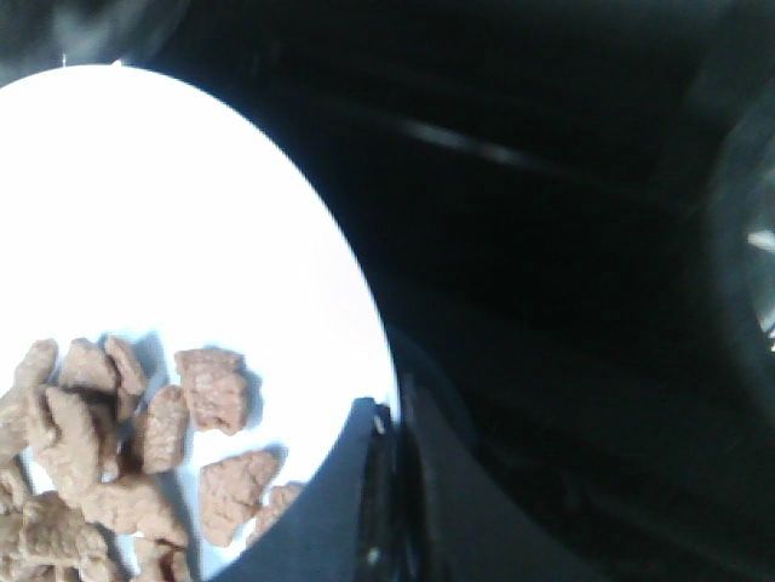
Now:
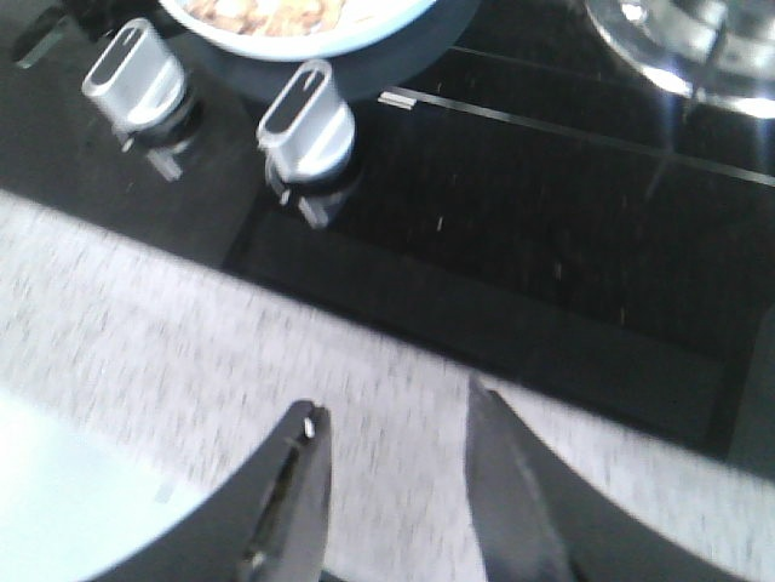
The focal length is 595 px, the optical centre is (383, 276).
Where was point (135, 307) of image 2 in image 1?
out of view
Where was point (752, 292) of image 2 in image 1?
out of view
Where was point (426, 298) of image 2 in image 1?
out of view
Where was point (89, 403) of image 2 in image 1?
out of view
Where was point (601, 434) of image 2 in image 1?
out of view
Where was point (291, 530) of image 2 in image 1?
on the gripper
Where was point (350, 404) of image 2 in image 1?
out of view
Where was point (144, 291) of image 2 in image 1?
out of view
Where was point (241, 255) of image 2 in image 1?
out of view
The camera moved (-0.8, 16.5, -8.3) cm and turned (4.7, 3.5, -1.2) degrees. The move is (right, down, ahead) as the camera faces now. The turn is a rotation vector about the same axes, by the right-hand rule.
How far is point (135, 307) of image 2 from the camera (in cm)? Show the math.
Same point in image 1: out of view, so can't triangulate
Depth ≈ 27.5 cm
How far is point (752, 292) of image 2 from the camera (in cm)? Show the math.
Same point in image 1: out of view, so can't triangulate
Depth ≈ 22.9 cm
